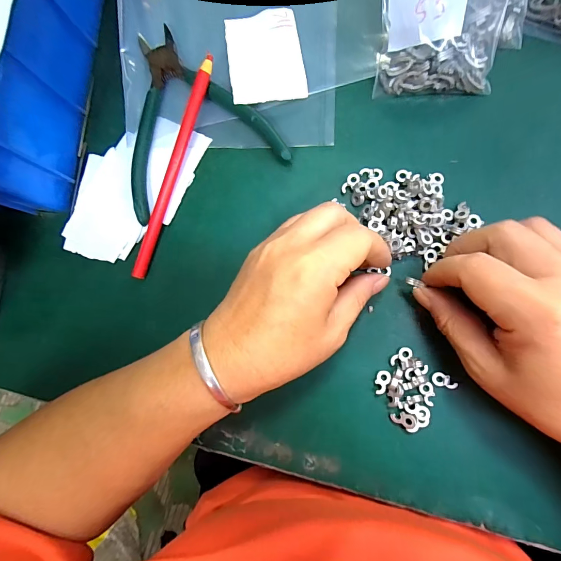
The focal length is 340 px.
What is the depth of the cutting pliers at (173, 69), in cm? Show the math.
Opposite edges: (141, 36), (141, 225)
Physical span parallel to the image plane ≈ 13.9 cm
Apparent span = 225 - 36 = 189 px
Distance from the camera = focal length * physical span / apparent span = 340 * 13.9 / 189 = 25.0 cm
